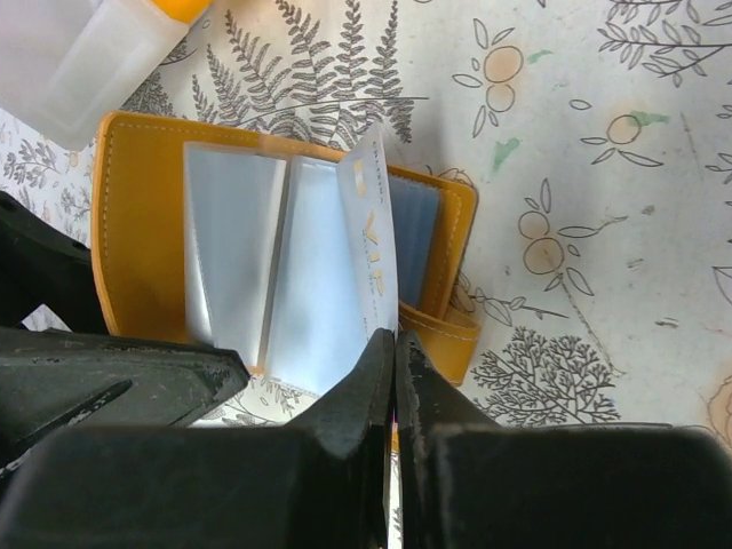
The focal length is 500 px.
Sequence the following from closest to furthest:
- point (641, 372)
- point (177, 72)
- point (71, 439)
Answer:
point (71, 439) < point (641, 372) < point (177, 72)

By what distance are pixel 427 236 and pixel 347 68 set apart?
2.95 inches

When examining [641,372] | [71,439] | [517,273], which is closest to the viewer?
[71,439]

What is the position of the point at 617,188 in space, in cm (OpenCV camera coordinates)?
(7.1, -2.4, 13.4)

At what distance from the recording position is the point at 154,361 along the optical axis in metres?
0.161

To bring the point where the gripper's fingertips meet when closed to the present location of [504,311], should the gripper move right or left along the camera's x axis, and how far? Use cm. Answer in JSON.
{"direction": "right", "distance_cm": 3.6}

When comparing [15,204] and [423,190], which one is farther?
[15,204]

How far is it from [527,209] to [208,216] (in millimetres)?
108

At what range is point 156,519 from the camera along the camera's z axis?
0.030m

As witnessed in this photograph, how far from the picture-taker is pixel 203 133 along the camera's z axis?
17.8 centimetres

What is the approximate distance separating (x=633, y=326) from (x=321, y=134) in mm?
135

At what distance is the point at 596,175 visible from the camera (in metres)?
0.137

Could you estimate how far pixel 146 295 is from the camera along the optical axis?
17.6 cm

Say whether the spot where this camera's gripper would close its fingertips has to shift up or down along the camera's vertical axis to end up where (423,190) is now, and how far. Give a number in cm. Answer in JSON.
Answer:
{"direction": "up", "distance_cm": 4.8}

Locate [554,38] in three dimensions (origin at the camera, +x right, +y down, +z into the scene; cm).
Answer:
(5.5, -6.9, 14.1)

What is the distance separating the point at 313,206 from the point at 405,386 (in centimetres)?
10.7

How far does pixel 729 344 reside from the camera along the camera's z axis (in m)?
0.121

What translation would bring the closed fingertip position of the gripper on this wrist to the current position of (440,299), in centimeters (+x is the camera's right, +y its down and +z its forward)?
(1.7, -1.1, 2.2)

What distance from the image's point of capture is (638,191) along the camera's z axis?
5.15 inches

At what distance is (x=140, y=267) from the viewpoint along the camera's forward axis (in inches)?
6.77

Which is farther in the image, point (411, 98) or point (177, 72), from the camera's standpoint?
point (177, 72)

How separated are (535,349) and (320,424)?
0.097 metres

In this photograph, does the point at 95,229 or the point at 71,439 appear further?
the point at 95,229

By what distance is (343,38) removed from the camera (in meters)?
0.190

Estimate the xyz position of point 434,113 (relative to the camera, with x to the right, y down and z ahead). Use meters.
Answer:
(0.024, -0.055, 0.169)

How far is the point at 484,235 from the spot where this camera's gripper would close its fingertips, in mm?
46
